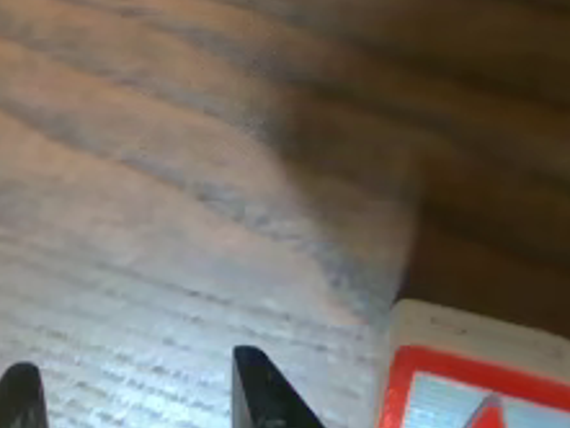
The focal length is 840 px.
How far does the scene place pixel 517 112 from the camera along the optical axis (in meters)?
0.150

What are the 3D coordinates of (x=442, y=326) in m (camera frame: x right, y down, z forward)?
(0.023, 0.017, 0.139)

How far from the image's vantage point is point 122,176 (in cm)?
15.9

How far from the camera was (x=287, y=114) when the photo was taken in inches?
6.06

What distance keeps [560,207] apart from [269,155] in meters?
0.049

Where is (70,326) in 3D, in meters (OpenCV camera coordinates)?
(-0.042, 0.022, 0.163)

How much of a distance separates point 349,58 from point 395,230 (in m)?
0.031

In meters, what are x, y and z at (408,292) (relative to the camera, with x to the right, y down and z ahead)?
(0.020, 0.013, 0.155)

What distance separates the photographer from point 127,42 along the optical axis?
156mm

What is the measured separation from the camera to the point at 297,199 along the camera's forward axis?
155 millimetres

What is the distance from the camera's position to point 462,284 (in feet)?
0.505

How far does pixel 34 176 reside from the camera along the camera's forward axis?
161mm

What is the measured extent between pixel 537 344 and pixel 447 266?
0.063 feet

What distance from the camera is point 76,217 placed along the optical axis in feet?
0.527

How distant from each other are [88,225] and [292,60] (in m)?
0.050

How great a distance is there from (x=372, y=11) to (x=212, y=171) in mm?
40

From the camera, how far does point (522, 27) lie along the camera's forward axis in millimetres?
148
